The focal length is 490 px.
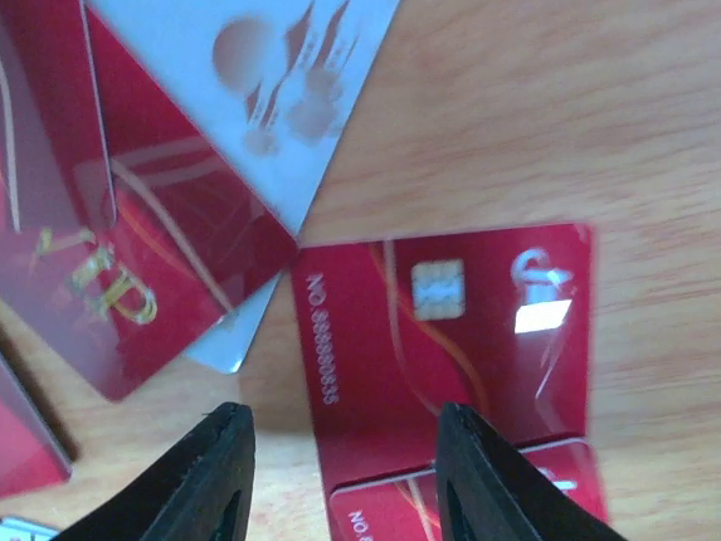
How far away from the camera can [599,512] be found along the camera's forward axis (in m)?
0.10

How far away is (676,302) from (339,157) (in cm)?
6.5

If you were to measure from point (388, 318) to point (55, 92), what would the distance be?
7.0 cm

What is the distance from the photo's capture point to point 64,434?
0.342 ft

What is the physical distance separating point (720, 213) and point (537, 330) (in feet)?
0.12

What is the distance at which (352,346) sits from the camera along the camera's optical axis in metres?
0.10

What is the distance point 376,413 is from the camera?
0.325 feet

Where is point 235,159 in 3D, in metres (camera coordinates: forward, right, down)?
(0.084, -0.021, -0.019)

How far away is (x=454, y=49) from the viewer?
7.7 centimetres

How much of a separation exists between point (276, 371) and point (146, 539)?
45 mm

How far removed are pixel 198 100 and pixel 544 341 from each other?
7.5 centimetres

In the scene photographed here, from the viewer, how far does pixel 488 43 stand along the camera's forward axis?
0.251 feet

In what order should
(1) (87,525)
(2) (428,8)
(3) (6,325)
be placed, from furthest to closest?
(3) (6,325) → (2) (428,8) → (1) (87,525)

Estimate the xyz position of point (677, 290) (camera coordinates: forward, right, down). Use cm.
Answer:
(8.9, 5.6, 0.3)

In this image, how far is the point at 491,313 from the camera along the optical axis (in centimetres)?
9.1

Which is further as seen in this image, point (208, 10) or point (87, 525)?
point (208, 10)

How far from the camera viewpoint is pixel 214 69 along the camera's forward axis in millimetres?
79

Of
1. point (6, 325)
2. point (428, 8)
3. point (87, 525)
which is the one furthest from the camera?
point (6, 325)

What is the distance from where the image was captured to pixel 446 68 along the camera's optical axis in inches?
3.07

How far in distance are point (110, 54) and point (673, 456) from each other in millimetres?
128

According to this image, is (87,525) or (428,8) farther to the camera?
(428,8)

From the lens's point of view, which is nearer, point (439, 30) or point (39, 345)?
point (439, 30)

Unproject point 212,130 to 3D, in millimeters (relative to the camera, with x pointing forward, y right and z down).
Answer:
(82, -25, -24)
